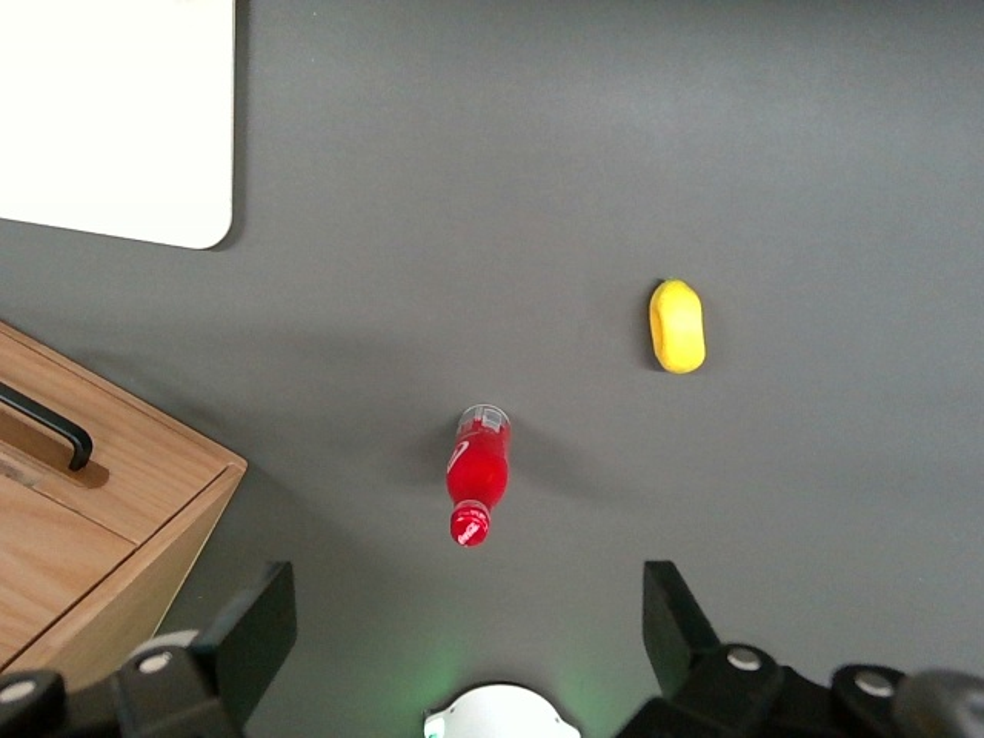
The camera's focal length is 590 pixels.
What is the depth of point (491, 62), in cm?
50.0
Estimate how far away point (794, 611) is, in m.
0.662
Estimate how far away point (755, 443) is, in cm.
60.1
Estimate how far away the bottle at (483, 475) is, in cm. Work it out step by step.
Physical span ≈ 4.9 cm
Edge pixels: (446, 474), (506, 477)
Apparent span = √((506 - 446)² + (477 - 474)²) = 60 px
Depth = focal length × physical span / apparent span = 590 × 4.9 / 60 = 48.2 cm
